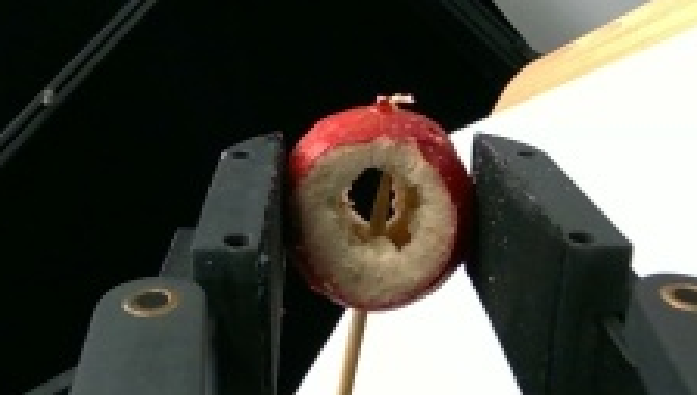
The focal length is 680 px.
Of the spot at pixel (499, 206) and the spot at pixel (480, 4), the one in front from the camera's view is the spot at pixel (499, 206).
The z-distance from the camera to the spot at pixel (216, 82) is 4.5 feet.
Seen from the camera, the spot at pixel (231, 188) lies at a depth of 0.3 feet.
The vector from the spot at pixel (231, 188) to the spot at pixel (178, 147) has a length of 4.2 feet.
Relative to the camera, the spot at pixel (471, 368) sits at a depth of 1.1 feet.
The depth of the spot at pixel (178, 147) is 4.3 feet.
